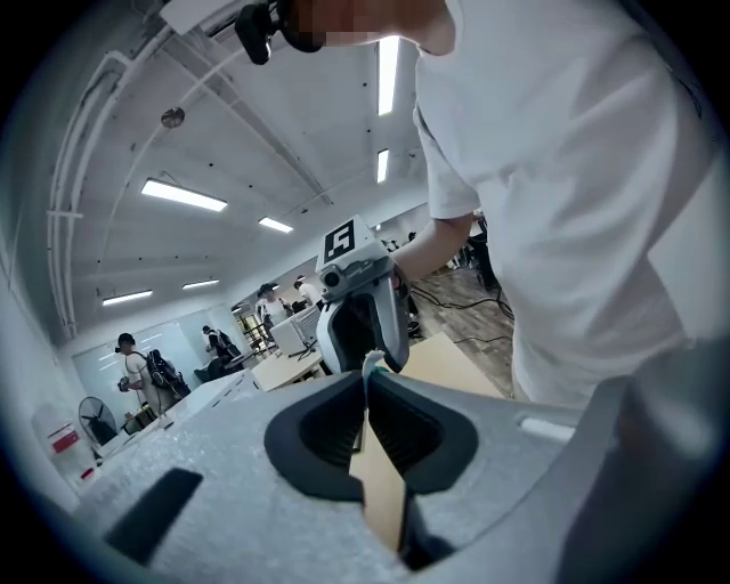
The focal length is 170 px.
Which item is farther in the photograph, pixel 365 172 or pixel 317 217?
pixel 317 217

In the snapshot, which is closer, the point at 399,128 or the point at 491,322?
the point at 491,322

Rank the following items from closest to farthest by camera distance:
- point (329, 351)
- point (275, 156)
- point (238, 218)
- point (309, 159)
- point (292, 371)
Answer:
1. point (329, 351)
2. point (292, 371)
3. point (275, 156)
4. point (309, 159)
5. point (238, 218)

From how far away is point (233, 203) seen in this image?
295.3cm

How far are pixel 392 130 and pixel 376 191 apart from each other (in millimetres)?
2106

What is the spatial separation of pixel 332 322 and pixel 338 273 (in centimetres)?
6.2

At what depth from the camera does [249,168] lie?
234.9 centimetres

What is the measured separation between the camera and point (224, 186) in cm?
238.4

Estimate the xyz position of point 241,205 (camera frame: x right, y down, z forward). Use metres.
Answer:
(-2.793, -1.823, 3.166)

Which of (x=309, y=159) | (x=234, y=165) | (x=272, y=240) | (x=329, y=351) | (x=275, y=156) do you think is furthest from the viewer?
(x=272, y=240)

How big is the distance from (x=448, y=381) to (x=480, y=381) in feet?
0.279

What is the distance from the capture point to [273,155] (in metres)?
2.372

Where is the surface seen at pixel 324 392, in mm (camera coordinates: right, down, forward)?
(-20, 52, 75)

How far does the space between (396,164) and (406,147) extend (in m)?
0.708

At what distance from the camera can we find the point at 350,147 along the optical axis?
2913 millimetres

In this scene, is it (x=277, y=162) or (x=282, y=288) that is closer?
(x=277, y=162)

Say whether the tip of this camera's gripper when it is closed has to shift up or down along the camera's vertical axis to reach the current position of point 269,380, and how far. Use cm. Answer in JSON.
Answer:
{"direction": "down", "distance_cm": 55.8}

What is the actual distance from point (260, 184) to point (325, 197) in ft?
6.171

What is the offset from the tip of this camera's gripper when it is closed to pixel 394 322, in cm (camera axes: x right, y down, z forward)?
(1.9, -2.0, 4.8)

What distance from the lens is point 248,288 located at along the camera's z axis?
4.756m

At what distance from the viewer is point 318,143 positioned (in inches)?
97.57

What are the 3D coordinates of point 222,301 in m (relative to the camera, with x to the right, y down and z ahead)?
(-4.649, 0.486, 4.668)

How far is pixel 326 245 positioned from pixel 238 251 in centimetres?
596.8

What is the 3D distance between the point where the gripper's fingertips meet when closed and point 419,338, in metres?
2.234

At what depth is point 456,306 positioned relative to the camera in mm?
2457

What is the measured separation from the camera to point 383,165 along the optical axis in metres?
3.146

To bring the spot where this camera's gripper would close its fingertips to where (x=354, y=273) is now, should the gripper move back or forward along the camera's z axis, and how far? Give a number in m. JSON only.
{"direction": "forward", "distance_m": 0.101}
